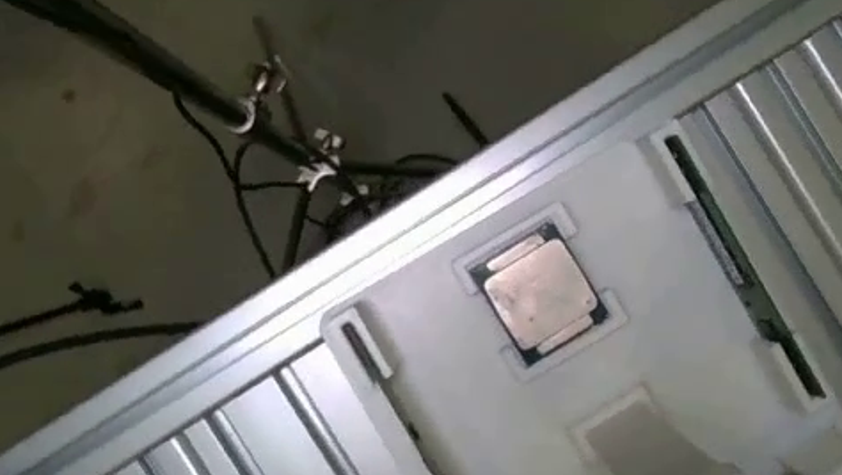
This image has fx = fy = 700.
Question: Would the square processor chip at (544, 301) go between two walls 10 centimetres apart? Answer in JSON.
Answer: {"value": true}

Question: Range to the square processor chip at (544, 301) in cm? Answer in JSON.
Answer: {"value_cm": 31.9}

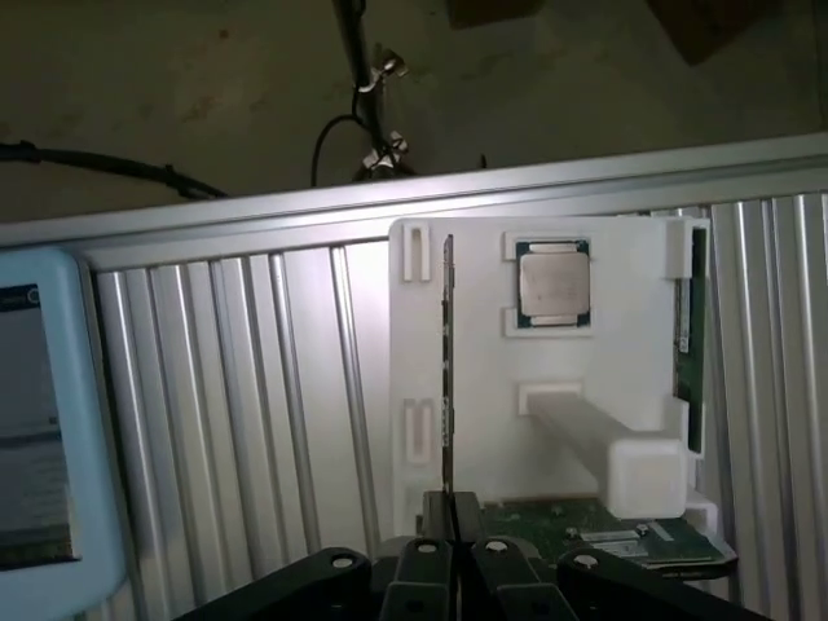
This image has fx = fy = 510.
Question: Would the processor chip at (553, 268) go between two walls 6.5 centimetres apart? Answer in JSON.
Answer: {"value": true}

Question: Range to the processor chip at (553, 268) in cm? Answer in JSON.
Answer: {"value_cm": 30.7}

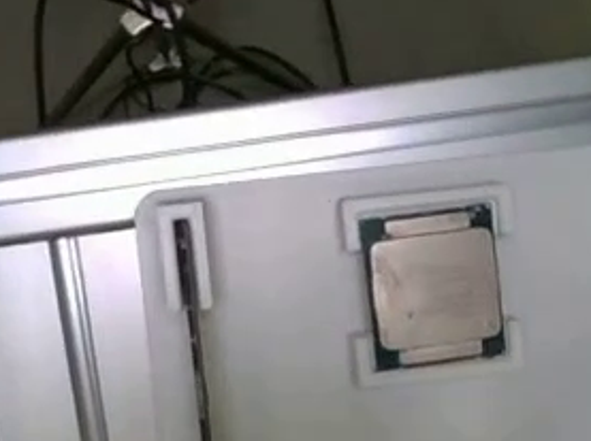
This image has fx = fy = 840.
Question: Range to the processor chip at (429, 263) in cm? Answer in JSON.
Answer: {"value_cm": 28.1}

